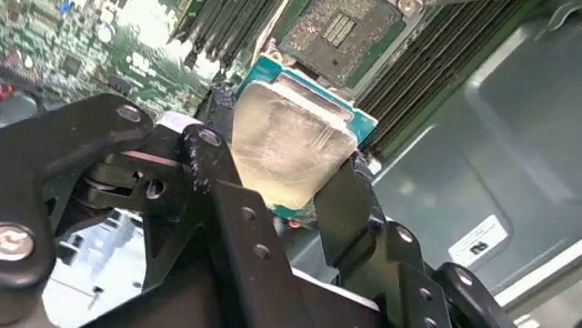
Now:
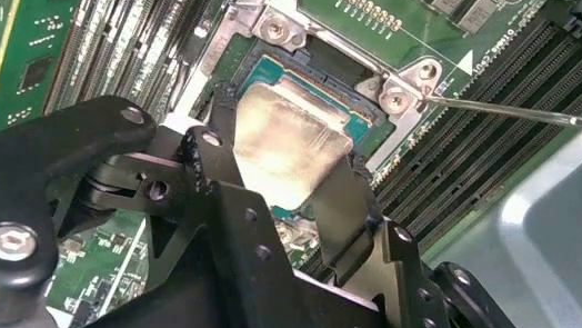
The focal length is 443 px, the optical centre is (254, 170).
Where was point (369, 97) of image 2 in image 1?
[392, 3]
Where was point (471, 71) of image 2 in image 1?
out of view
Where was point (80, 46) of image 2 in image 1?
out of view
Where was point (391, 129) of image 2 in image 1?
[403, 26]
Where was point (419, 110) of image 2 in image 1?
[420, 12]
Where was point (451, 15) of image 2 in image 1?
out of view
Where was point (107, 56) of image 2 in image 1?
out of view
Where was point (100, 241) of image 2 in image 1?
hidden
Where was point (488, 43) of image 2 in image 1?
out of view
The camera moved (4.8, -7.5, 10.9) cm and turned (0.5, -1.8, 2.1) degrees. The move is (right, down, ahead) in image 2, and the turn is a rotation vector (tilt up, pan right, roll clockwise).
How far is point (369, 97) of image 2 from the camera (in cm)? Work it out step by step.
Match in image 1: (392, 3)
Lens distortion: small
Corrected for the turn = (392, 3) rotated by (-0.5, 1.8, -2.1) degrees = (401, 1)
Shift in y = 1 − 97 = -96 px
Pixels from centre = 1 − 170 = -169 px
Depth = (focal length × move down − pixels from centre × move ahead) / shift = (443 × (-7.5) − (-169) × 10.9) / (-96) = (-3322.5 − (-1842.1)) / (-96) = -1480.4 / (-96) = 15.4 cm
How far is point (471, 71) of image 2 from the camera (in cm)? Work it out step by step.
Match in image 1: out of view, so can't triangulate
Depth by eye ≈ 14.4 cm
